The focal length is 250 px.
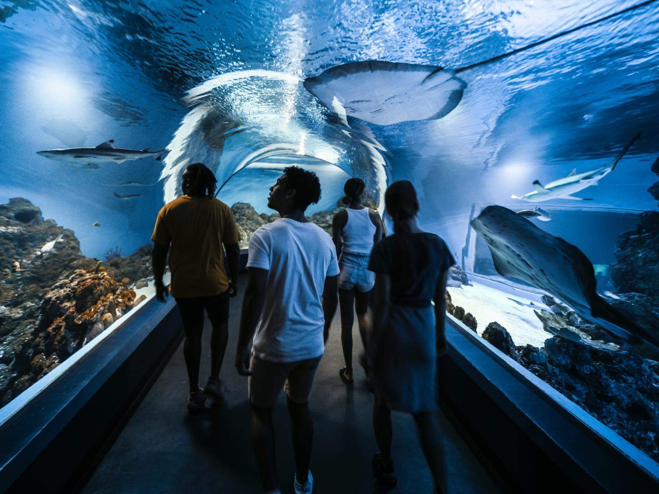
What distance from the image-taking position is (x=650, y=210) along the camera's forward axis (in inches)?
93.3

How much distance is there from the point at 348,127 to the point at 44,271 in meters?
5.86

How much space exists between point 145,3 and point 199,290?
8.59 ft

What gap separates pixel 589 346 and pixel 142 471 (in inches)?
168

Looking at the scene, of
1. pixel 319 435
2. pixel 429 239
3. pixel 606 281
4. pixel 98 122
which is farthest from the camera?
pixel 98 122

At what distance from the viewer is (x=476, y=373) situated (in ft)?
7.54

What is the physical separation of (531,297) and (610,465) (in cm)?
283

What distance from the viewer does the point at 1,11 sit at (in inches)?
70.8

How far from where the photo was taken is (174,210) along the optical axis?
1926 mm

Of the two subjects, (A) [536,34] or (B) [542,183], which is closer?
(A) [536,34]

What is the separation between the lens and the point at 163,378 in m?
2.58

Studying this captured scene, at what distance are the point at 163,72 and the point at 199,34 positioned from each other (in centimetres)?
85

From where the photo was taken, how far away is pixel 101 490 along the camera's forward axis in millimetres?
1500

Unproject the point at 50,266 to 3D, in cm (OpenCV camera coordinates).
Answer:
(-485, 34, 375)

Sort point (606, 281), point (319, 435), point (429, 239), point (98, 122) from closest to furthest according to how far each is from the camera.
point (429, 239), point (319, 435), point (606, 281), point (98, 122)

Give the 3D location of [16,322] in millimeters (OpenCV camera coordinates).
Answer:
(-4465, 1066, 3028)

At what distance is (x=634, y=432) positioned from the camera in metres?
2.17

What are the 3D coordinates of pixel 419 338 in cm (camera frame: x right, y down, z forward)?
(47, 51, 144)

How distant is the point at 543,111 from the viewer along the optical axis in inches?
106

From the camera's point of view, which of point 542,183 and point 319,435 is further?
point 542,183

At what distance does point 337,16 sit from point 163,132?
3530mm

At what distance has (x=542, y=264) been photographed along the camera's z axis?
3132 mm

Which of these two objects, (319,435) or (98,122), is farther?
(98,122)
